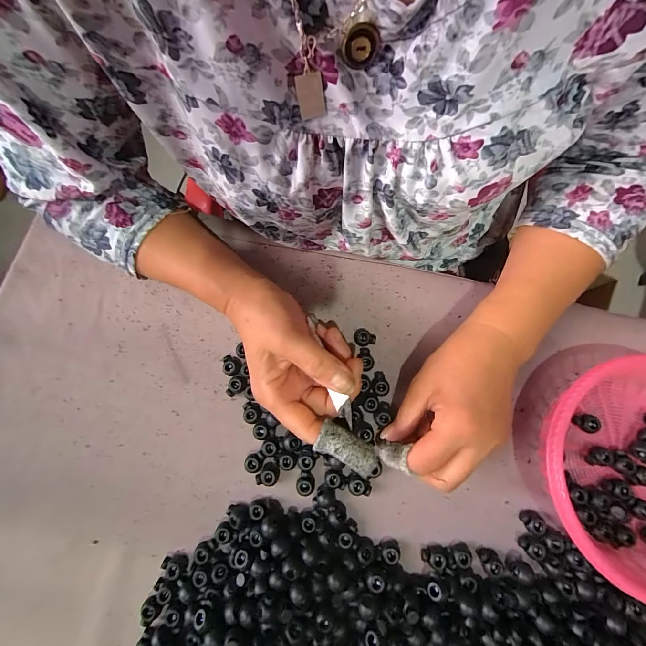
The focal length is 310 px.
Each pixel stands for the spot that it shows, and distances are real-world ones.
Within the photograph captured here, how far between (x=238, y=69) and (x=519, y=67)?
14.9 cm

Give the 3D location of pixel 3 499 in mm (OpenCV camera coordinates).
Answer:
(-288, 159, 279)

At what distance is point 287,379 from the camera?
0.23 meters

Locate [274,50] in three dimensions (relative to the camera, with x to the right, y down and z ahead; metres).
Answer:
(-0.027, -0.148, 0.168)

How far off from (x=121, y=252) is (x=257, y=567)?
27.6 cm

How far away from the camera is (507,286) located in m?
0.25

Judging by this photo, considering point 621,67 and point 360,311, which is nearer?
point 621,67

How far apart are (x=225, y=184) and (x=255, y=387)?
5.91 inches

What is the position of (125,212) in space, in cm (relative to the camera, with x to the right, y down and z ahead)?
(-16.2, -9.0, 25.3)

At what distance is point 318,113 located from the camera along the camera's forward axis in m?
0.19

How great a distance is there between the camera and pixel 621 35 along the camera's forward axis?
15.3 centimetres

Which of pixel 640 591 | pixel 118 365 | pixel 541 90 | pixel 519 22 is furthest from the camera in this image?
pixel 118 365

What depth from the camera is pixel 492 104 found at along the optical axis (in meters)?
0.17

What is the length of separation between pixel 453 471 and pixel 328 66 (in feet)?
0.87

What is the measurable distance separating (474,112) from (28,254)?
0.44 m

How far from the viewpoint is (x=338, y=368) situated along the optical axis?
20.6 centimetres

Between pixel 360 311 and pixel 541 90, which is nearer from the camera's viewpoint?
pixel 541 90

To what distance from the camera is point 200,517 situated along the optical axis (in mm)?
271

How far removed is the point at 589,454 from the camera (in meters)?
0.27

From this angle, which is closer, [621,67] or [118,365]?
[621,67]

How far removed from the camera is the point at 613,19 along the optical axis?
5.84 inches

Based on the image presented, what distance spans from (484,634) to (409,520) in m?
0.09

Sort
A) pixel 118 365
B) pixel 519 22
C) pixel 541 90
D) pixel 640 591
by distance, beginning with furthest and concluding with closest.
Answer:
pixel 118 365
pixel 640 591
pixel 541 90
pixel 519 22
